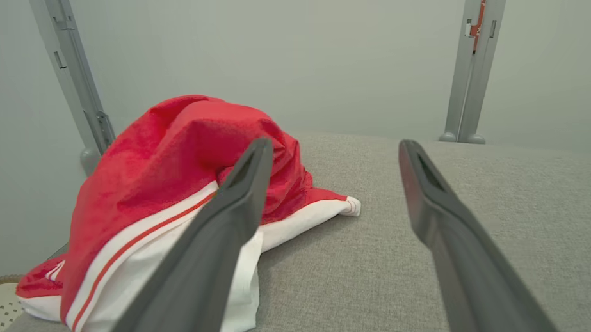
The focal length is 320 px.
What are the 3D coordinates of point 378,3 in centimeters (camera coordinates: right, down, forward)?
(17.2, -34.1, 60.9)

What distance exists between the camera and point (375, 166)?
379 millimetres

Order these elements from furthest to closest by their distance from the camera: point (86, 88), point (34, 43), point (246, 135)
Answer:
point (86, 88)
point (34, 43)
point (246, 135)

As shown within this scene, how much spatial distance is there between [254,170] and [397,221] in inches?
9.35

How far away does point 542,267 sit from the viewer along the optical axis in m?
0.238

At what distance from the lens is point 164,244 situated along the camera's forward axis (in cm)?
22.6

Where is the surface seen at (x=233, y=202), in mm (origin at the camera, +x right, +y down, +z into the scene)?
(-15, 9, 79)

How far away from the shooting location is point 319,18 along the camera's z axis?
0.658 m

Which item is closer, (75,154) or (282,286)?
(282,286)

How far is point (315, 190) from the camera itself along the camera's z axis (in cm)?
30.2

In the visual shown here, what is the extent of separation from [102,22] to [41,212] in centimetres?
48.7

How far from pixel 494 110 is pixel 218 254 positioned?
2.493 ft

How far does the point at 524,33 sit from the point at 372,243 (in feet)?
1.924

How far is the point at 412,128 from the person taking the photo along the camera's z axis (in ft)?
2.410

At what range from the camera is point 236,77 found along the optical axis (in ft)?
2.596

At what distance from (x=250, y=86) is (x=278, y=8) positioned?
20.8cm

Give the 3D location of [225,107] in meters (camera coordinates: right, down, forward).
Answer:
(-0.057, -0.049, 0.260)

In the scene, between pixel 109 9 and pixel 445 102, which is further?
pixel 109 9

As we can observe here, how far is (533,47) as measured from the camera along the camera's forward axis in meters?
0.565

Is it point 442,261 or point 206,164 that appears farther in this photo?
point 206,164

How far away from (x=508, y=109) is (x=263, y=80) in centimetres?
57.7

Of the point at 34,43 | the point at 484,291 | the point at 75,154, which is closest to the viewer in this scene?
the point at 484,291

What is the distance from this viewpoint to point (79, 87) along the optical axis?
90.4 cm
